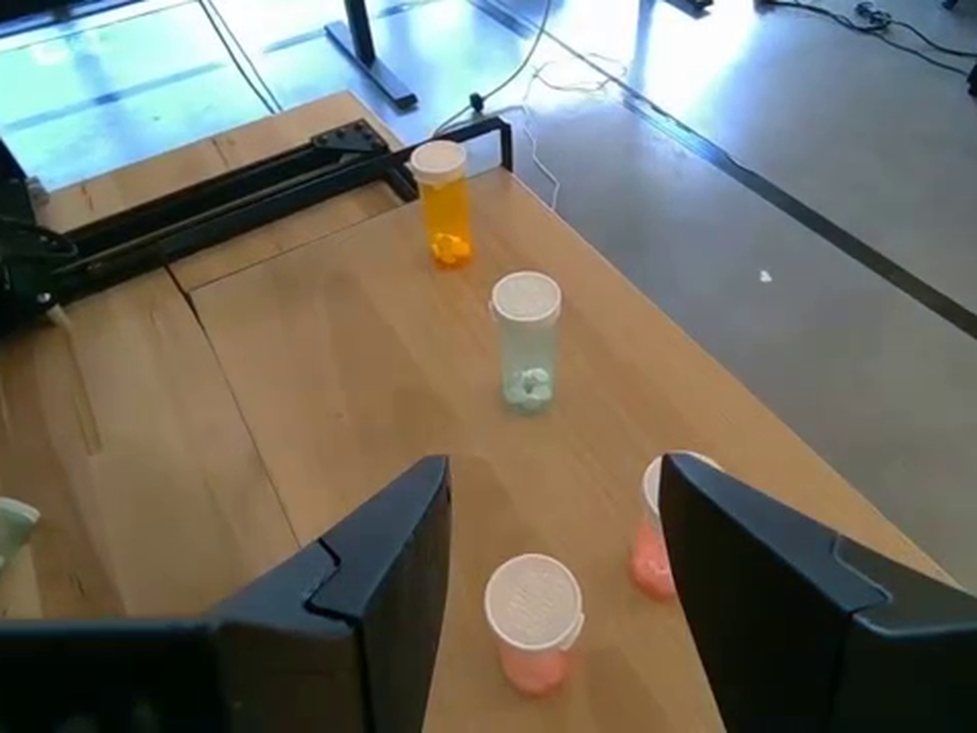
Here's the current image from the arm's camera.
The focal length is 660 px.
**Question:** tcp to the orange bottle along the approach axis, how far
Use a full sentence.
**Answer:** The forward distance from the fingertips along the approach axis to the orange bottle is 231 mm.

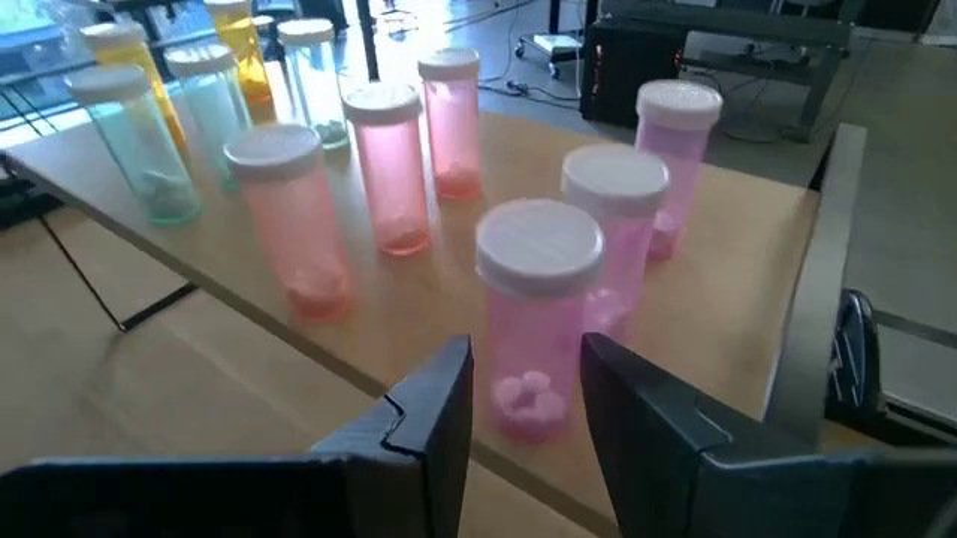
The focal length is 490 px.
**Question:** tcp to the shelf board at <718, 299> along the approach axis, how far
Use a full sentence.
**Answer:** The forward distance from the fingertips along the approach axis to the shelf board at <718, 299> is 66 mm.

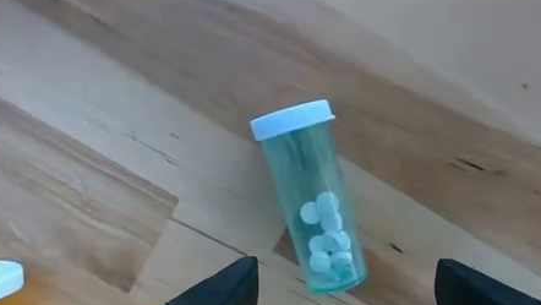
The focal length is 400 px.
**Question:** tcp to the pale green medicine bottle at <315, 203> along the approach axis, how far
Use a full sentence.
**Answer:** The forward distance from the fingertips along the approach axis to the pale green medicine bottle at <315, 203> is 38 mm.

